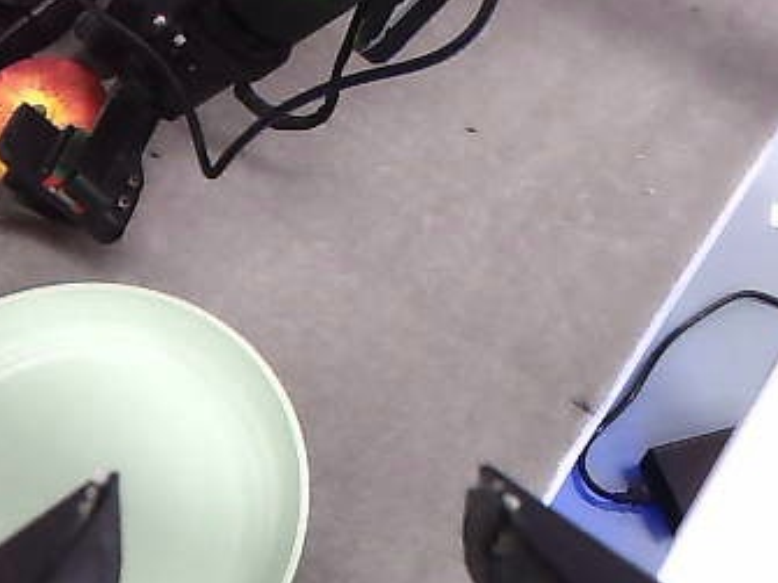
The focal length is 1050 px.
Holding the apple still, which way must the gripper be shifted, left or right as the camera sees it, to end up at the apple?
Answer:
Left
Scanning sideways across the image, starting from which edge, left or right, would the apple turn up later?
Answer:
Right
